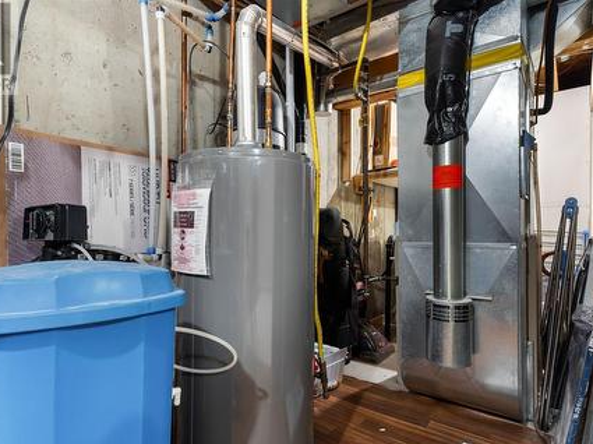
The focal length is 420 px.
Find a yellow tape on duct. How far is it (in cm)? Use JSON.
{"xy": [473, 63], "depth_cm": 173.3}
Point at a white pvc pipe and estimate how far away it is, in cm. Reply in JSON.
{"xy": [163, 133], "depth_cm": 150.5}
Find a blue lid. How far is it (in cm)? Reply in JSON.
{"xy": [56, 295], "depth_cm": 73.3}
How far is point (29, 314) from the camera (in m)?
0.701
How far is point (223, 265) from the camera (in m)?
1.111
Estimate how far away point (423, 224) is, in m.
1.889
